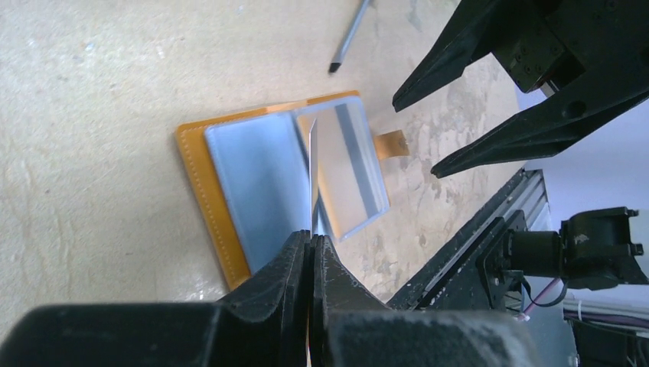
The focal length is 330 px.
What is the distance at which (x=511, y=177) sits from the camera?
56.5cm

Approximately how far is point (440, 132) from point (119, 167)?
32.8cm

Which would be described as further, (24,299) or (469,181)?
(469,181)

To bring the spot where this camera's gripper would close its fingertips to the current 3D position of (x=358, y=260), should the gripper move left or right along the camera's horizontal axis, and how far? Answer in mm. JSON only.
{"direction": "right", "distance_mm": 31}

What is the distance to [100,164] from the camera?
0.143 m

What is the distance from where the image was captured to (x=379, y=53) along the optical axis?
308mm

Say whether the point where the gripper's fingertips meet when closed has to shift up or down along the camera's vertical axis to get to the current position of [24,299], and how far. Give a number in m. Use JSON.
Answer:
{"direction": "down", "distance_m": 0.018}

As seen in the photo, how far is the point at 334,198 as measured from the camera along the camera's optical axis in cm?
22.4

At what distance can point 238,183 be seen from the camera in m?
0.179

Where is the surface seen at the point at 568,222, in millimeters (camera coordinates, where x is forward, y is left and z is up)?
(428, -314, -48)

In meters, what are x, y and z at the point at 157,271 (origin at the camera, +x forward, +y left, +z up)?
(0.155, 0.082, -0.040)

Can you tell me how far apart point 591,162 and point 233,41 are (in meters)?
0.699

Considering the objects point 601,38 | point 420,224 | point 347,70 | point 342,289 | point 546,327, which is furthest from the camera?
point 546,327

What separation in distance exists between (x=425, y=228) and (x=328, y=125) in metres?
0.171

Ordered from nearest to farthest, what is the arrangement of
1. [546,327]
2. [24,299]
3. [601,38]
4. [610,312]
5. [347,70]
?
[24,299]
[601,38]
[347,70]
[546,327]
[610,312]

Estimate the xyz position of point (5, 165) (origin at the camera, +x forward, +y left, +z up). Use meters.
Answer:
(0.122, 0.122, 0.008)

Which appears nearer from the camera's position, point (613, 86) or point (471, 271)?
point (613, 86)

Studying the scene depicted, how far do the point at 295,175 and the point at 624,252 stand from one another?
1.226 ft

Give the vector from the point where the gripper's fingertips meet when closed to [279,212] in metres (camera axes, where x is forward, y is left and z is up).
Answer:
(0.049, 0.022, 0.009)

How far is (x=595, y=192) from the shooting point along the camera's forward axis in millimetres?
630

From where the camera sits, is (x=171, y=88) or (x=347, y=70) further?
(x=347, y=70)

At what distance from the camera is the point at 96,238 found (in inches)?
5.50

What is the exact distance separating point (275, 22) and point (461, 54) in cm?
12.3

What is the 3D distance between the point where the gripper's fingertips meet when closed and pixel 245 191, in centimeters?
5.5

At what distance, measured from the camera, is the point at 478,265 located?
1.340 ft

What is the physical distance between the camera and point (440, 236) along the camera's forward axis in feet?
1.176

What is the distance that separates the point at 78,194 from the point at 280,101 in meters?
0.125
